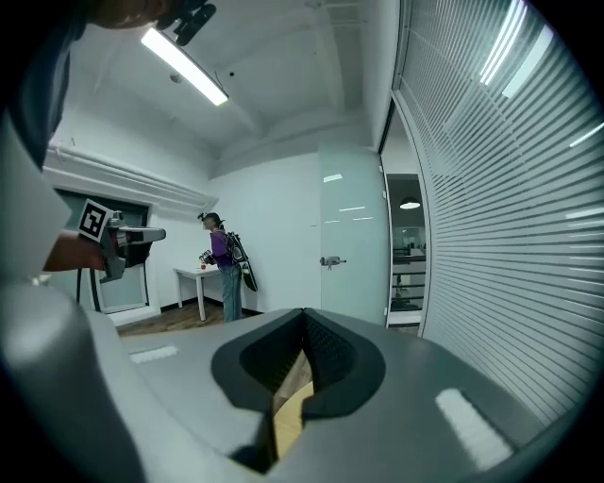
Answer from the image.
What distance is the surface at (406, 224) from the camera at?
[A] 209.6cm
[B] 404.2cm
A
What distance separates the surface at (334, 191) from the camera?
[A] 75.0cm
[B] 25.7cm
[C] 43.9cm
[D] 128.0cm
D
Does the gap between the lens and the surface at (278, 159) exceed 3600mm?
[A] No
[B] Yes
A
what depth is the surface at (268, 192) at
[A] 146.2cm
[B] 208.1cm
B
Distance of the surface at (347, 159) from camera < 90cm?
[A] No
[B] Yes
A
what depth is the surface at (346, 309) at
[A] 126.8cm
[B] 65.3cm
A
